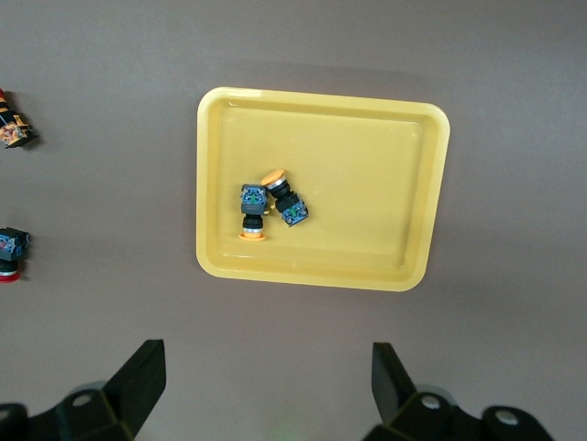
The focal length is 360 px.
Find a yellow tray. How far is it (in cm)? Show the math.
Location: (361, 160)
Endpoints: (197, 180), (437, 199)
Apparent size = sqrt((437 - 197)**2 + (199 - 180)**2) = 241 px
Real size ~ 33.2 cm
Depth = focal length * real size / apparent size = 360 * 33.2 / 241 = 49.6 cm
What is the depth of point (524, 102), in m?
0.48
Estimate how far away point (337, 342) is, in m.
0.57
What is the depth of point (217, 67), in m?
0.48
